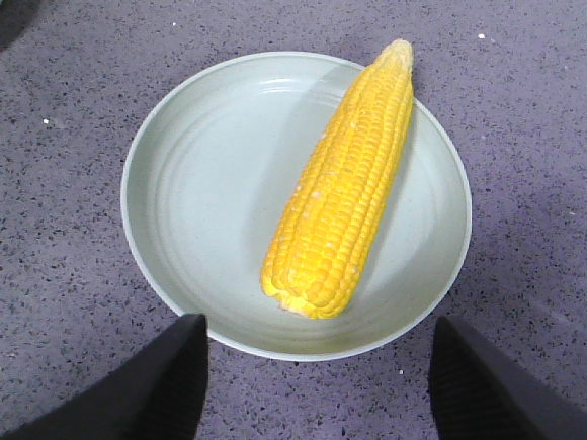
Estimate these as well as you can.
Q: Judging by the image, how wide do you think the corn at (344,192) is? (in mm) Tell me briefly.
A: Looks like 47 mm.
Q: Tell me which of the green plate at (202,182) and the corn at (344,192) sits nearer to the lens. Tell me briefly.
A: The corn is nearer the lens.
